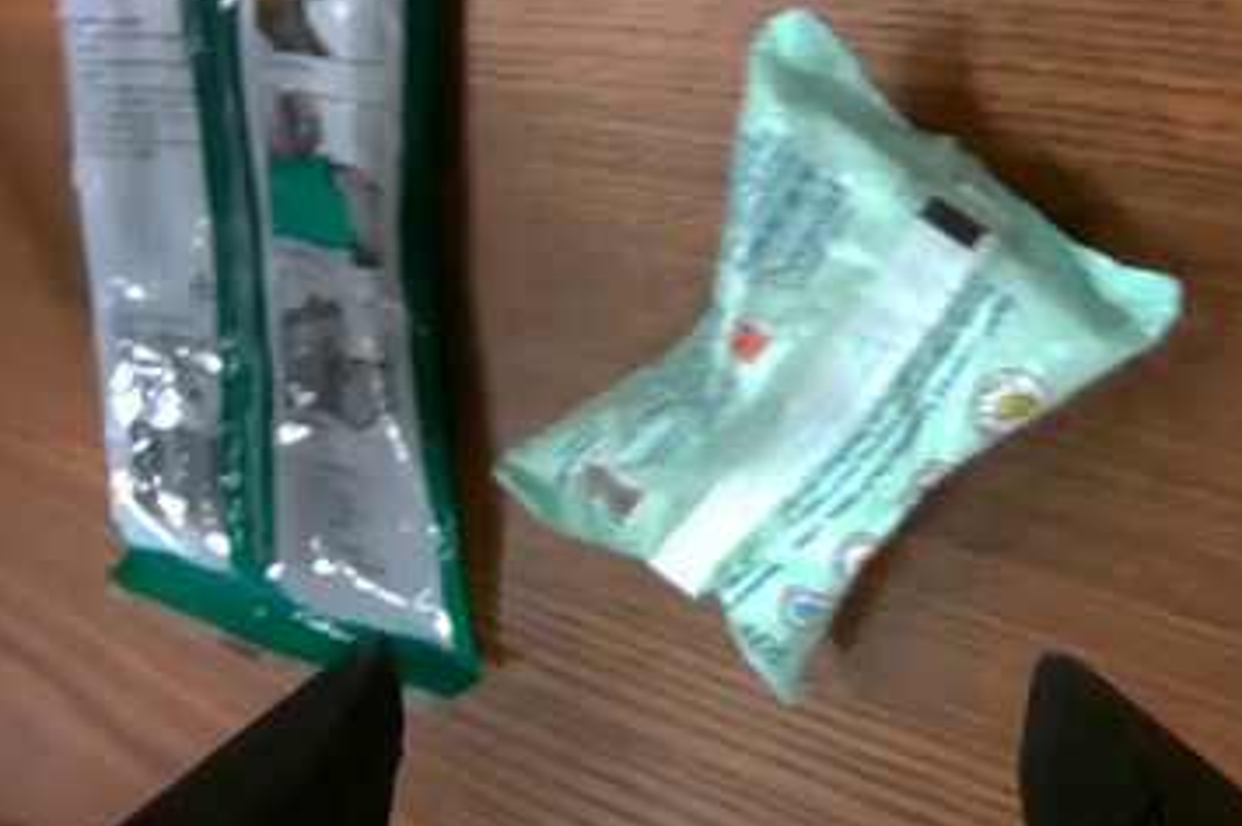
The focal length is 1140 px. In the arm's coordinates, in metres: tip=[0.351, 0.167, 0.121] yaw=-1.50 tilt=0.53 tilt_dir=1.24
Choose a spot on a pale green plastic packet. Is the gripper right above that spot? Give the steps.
Pale green plastic packet: at (918, 316)
Spot straight below the gripper: (1002, 392)
Offset right in the image ≈ -0.013 m
Offset up in the image ≈ 0.011 m
Image right, in the arm's axes = (cos(yaw), sin(yaw)) = (cos(-1.50), sin(-1.50)) = (0.071, -0.997)
Image up, in the arm's axes = (-sin(yaw), cos(yaw)) = (0.997, 0.071)
Move = offset right × image right + offset up × image up = -0.013 × (0.071, -0.997) + 0.011 × (0.997, 0.071) = (0.010, 0.014) m
Goal = tip + move = (0.351, 0.167) + (0.010, 0.014) = (0.361, 0.181) m
Length of the move = √(0.010² + 0.014²) = 0.017 m
Lined up (within 0.02 m)? 0.017 < 0.02, so yes
